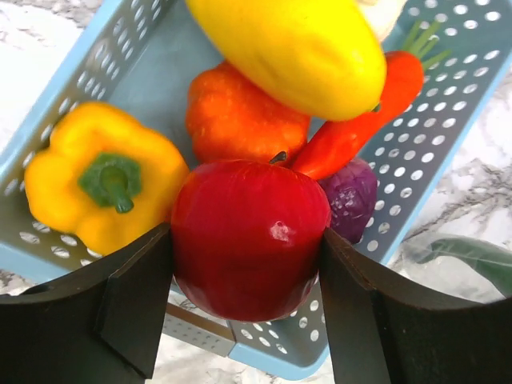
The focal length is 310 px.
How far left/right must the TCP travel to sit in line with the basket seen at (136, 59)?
7.6 cm left
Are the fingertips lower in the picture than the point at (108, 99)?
yes
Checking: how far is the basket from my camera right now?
21.0 cm
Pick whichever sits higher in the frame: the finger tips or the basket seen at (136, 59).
the basket seen at (136, 59)
